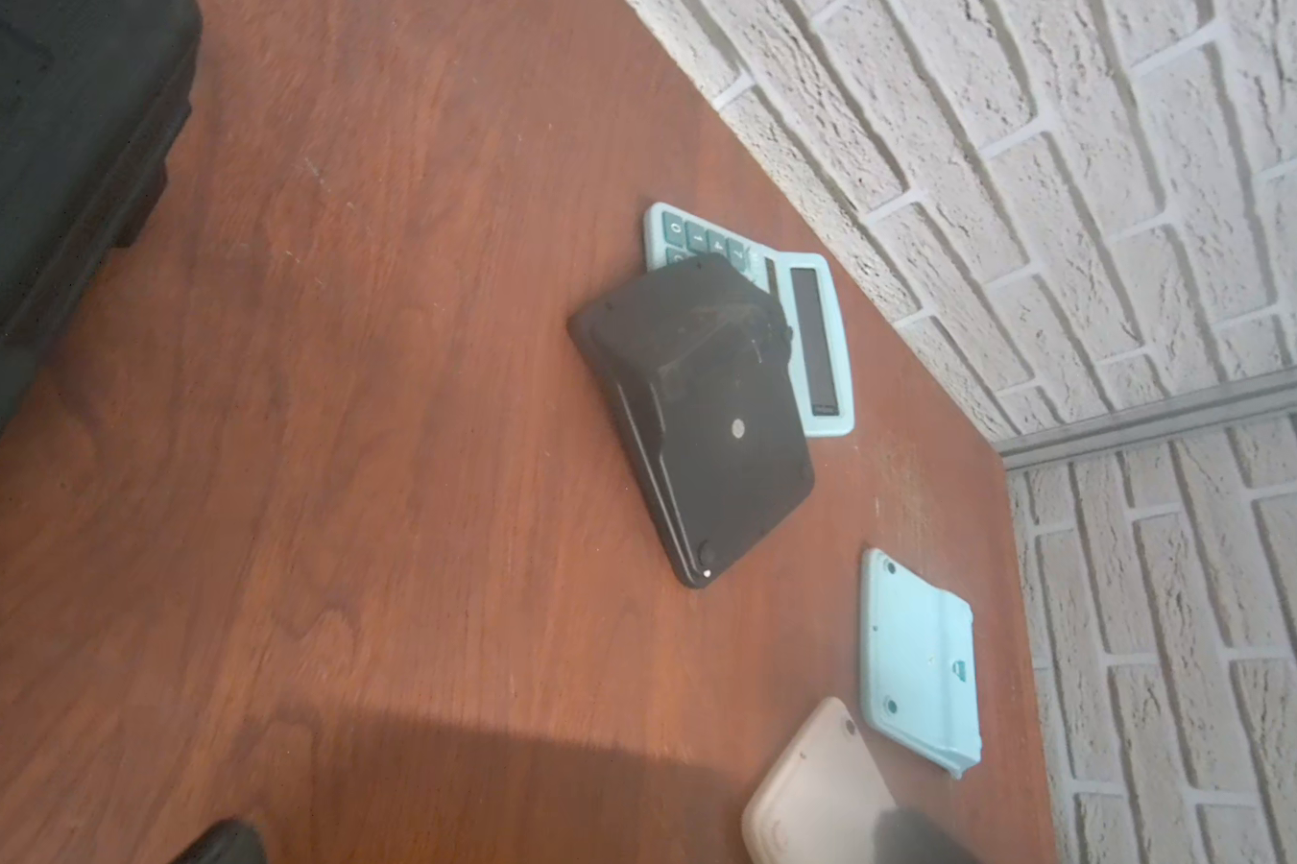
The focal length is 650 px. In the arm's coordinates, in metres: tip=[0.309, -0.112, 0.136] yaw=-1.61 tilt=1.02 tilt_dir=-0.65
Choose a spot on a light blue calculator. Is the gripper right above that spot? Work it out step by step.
Light blue calculator: pixel (790, 273)
Spot straight below the gripper: (271, 764)
Offset right in the image ≈ 0.279 m
Offset up in the image ≈ 0.258 m
Image right, in the arm's axes = (cos(yaw), sin(yaw)) = (cos(-1.61), sin(-1.61)) = (-0.039, -0.999)
Image up, in the arm's axes = (-sin(yaw), cos(yaw)) = (0.999, -0.039)
Move = offset right × image right + offset up × image up = 0.279 × (-0.039, -0.999) + 0.258 × (0.999, -0.039) = (0.247, -0.289) m
Goal = tip + move = (0.309, -0.112) + (0.247, -0.289) = (0.556, -0.401) m
Distance to move = √(0.247² + (-0.289)²) = 0.380 m
Lined up (within 0.02 m)? 0.380 ≥ 0.02, so no
